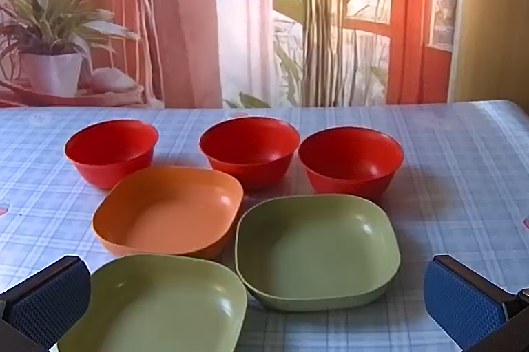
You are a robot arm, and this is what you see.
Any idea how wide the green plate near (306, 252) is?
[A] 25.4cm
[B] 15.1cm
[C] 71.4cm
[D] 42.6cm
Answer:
[B] 15.1cm
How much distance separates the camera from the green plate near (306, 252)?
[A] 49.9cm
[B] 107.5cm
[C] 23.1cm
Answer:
[A] 49.9cm
